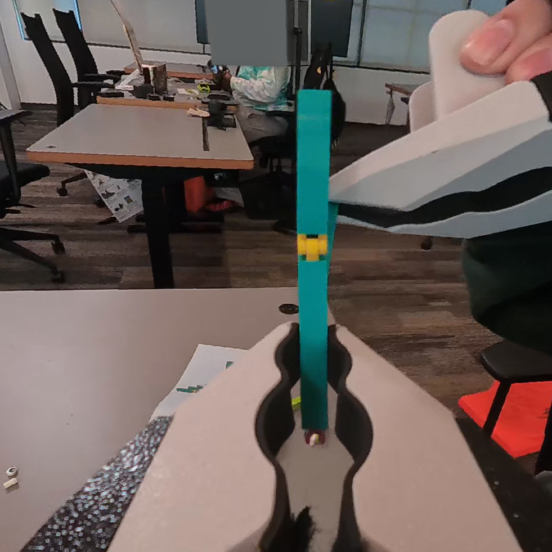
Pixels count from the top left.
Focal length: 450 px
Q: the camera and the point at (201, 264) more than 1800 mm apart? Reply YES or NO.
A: YES
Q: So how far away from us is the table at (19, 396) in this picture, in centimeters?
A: around 51 cm
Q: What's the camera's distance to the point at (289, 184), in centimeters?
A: around 361 cm
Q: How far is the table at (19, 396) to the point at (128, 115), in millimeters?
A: around 2213 mm
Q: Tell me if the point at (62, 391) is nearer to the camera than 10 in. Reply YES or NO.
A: NO
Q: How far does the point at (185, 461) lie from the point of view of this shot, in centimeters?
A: around 8 cm
